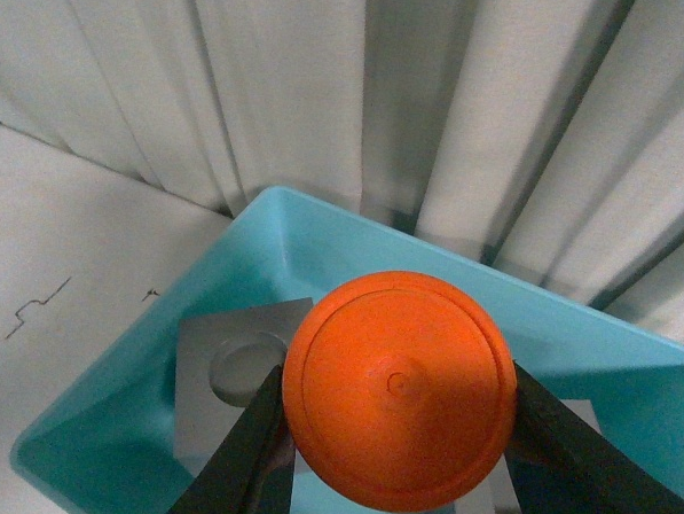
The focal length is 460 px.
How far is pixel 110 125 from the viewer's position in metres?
0.45

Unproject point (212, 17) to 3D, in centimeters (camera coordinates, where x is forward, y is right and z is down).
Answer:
(28.4, -8.0, -14.8)

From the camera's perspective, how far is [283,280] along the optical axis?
0.41m

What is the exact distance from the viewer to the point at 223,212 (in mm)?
480

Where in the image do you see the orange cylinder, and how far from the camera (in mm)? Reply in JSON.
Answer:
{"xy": [396, 389], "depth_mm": 87}

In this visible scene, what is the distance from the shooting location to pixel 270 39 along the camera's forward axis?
27.6 cm

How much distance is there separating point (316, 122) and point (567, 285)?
0.20 meters

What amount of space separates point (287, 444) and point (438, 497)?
2.8 cm

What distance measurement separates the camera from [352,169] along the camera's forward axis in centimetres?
33.9

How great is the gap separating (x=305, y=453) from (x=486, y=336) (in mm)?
41

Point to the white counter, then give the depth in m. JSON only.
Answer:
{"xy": [50, 241], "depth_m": 0.457}

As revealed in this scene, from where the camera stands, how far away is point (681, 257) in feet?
0.87

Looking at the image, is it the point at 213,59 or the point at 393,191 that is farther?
the point at 393,191

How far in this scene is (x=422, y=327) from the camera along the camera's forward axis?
90 millimetres

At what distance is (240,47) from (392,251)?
0.17m

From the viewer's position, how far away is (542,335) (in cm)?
31.1

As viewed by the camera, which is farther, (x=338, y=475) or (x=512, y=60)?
(x=512, y=60)

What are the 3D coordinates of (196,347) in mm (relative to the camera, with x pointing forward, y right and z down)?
(287, -92, 57)

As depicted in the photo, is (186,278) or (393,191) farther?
(393,191)

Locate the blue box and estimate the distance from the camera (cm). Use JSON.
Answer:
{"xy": [314, 234], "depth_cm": 36.5}
